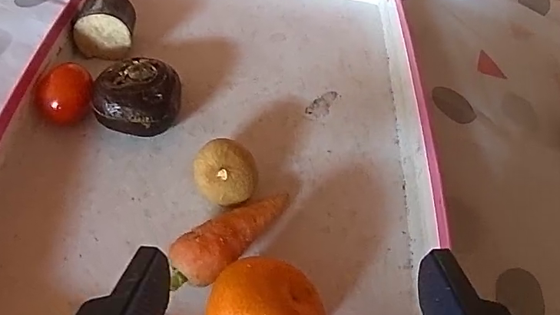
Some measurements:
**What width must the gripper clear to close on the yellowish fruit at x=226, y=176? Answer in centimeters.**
approx. 2.6 centimeters

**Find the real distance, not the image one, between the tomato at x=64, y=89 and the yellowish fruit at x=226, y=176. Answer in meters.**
approx. 0.086 meters

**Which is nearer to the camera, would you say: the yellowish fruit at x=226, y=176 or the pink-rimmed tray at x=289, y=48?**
the yellowish fruit

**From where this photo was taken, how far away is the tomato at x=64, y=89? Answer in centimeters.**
approx. 19.6 centimeters

